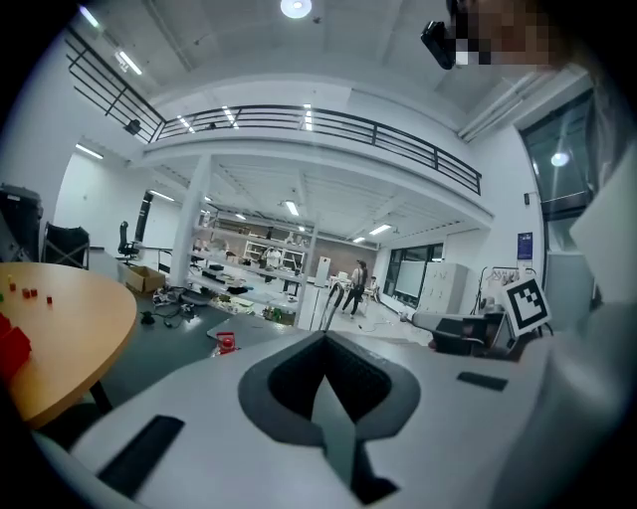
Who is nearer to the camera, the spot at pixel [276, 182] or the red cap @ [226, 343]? the red cap @ [226, 343]
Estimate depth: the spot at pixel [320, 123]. about 2.12 metres
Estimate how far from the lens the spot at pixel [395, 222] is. about 4.05 metres
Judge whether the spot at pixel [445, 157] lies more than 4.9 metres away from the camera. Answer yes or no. no
